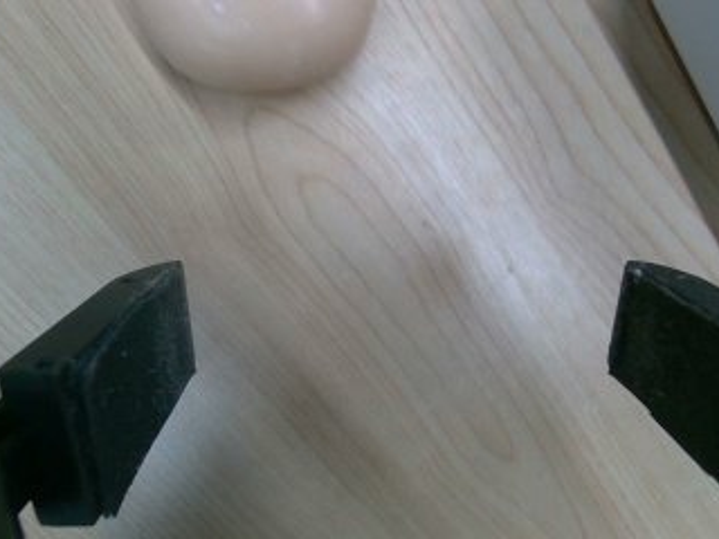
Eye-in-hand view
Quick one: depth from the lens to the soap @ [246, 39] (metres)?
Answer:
0.109m
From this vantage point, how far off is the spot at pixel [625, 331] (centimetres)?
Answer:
8.8cm
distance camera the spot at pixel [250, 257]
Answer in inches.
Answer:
5.1in
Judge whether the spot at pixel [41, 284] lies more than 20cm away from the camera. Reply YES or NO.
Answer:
NO
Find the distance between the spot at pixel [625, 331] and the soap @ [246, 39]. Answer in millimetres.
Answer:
100mm
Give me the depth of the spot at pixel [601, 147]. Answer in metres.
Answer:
0.136m
